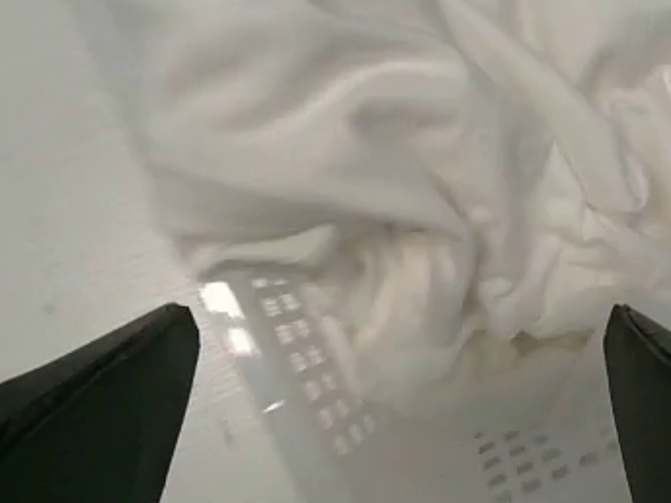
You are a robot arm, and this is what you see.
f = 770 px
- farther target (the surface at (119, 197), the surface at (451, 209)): The surface at (119, 197).
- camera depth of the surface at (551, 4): 22.1 centimeters.
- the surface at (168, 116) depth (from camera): 21.1 centimeters.
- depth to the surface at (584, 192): 23.6 centimeters.
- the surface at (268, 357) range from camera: 25.0 centimeters.
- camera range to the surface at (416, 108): 20.0 centimeters.
